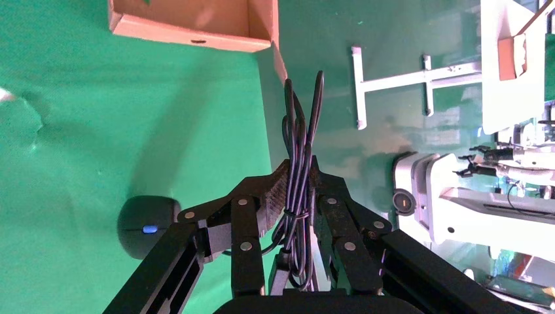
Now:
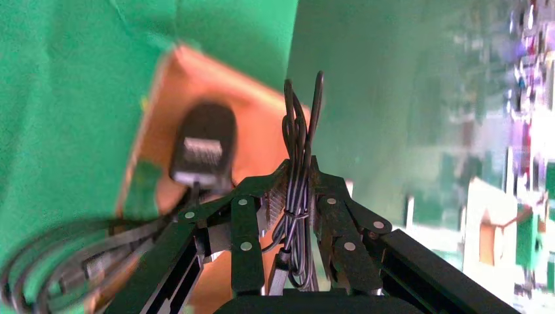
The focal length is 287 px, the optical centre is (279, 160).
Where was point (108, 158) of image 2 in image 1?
out of view
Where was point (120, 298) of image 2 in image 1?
on the gripper
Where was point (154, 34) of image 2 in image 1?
out of view
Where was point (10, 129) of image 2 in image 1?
out of view
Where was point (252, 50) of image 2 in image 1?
out of view
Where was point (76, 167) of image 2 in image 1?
out of view
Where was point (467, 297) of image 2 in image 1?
on the gripper
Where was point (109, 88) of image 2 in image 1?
out of view
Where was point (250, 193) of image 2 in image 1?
on the gripper
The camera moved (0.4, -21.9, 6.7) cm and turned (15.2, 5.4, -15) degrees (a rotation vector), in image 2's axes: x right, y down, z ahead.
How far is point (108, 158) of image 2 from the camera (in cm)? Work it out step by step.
In image 1: out of view, so can't triangulate
Depth by eye ≈ 26.4 cm
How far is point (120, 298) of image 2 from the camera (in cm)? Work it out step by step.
In image 1: it moves with the camera, so can't triangulate
Depth by eye ≈ 7.1 cm
